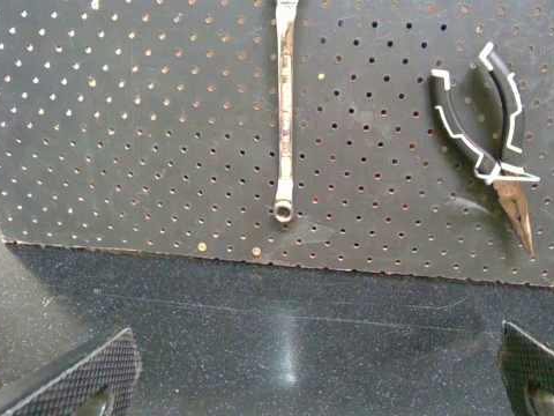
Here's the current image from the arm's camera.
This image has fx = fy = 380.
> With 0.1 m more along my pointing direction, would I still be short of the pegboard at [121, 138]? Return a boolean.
true
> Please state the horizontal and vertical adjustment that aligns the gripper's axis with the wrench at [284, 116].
left 0.035 m / up 0.006 m
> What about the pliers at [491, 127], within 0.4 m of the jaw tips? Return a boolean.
true
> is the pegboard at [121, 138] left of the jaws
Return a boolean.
true
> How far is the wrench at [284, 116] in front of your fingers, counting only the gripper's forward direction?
0.232 m
